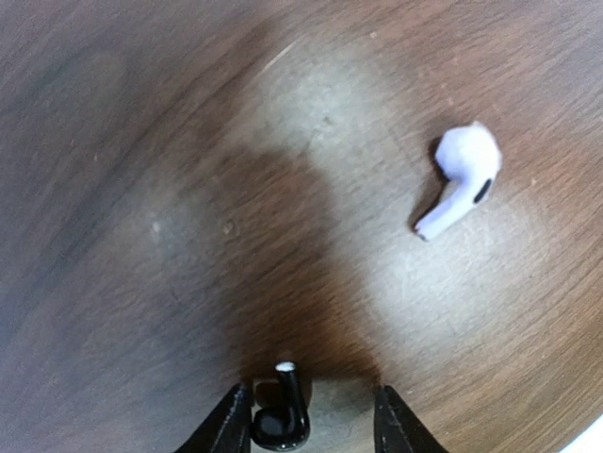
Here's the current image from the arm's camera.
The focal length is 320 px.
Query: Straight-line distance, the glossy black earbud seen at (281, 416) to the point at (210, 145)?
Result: Around 0.082 m.
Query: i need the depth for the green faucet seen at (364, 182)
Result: I don't see the green faucet anywhere in the frame.
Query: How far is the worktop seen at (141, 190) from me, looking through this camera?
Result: Around 0.080 m.
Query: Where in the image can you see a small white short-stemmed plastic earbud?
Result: (458, 179)
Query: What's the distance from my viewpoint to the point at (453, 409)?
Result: Around 0.100 m.
